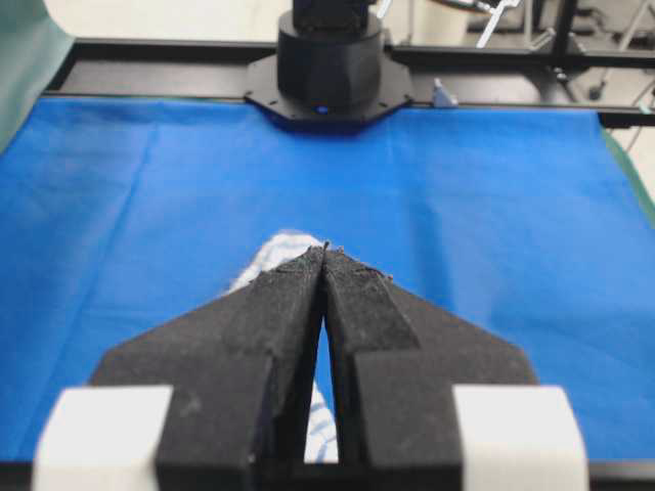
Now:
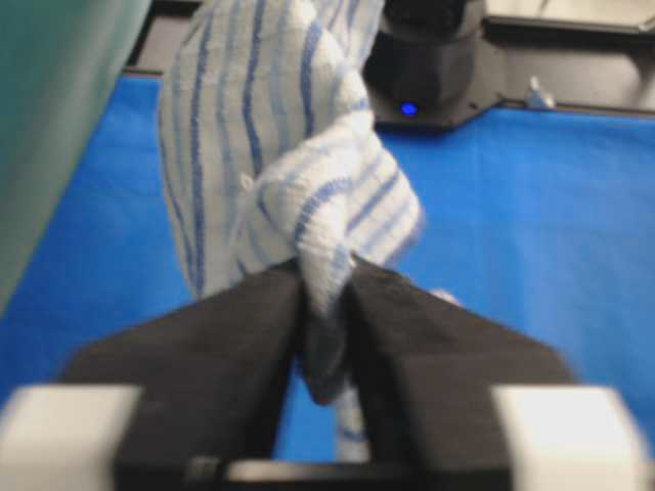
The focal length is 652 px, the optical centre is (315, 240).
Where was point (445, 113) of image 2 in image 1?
[357, 111]
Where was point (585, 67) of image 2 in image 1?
[483, 80]
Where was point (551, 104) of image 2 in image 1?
[455, 102]
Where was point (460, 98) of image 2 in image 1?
[370, 100]
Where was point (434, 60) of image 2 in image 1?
[341, 57]
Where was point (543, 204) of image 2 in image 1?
[456, 176]
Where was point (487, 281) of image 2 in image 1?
[408, 235]
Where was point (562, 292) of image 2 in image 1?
[480, 238]
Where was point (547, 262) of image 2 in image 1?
[463, 218]
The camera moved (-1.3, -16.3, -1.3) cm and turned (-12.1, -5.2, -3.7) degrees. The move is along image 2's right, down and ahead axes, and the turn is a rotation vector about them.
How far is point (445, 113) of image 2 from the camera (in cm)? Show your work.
In image 1: (357, 111)
Lens distortion: small
With the camera's turn undone = (357, 111) rotated by (12.1, 5.2, 3.7) degrees = (436, -38)
Parallax in y = -38 − 113 = -151 px
Pixels from centre = -38 − 240 = -278 px
Depth = (focal length × move down − pixels from centre × move ahead) / parallax = (652 × (-16.3) − (-278) × (-1.3)) / (-151) = (-10627.6 − 361.4) / (-151) = -10989 / (-151) = 72.8 cm
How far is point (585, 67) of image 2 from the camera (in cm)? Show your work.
In image 1: (483, 80)
Lens distortion: small
With the camera's turn undone = (483, 80) rotated by (12.1, 5.2, 3.7) degrees = (580, -69)
Parallax in y = -69 − 67 = -136 px
Pixels from centre = -69 − 240 = -309 px
Depth = (focal length × move down − pixels from centre × move ahead) / parallax = (652 × (-16.3) − (-309) × (-1.3)) / (-136) = (-10627.6 − 401.7) / (-136) = -11029.3 / (-136) = 81.1 cm
